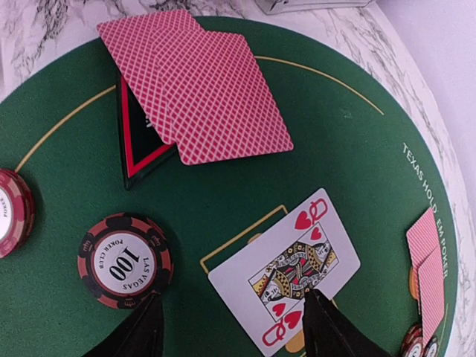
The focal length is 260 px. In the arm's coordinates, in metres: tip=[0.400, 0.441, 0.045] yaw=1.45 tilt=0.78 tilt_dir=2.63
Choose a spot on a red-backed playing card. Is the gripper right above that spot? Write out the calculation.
Red-backed playing card: pixel (224, 117)
Where the gripper would land: (216, 295)
Gap right in the picture ≈ 0.000 m
Gap up in the picture ≈ 0.087 m
Picture right, in the arm's axes = (cos(yaw), sin(yaw)) = (cos(1.45), sin(1.45)) = (0.121, 0.993)
Picture up, in the arm's axes = (-sin(yaw), cos(yaw)) = (-0.993, 0.121)
Move = gap right × picture right + gap up × picture up = 0.000 × (0.121, 0.993) + 0.087 × (-0.993, 0.121) = (-0.086, 0.011) m
Target = tip + move = (0.400, 0.441) + (-0.086, 0.011) = (0.314, 0.452) m
Length of the move = √((-0.086)² + 0.011²) = 0.087 m
Lined up (within 0.02 m)? 0.087 ≥ 0.02, so no
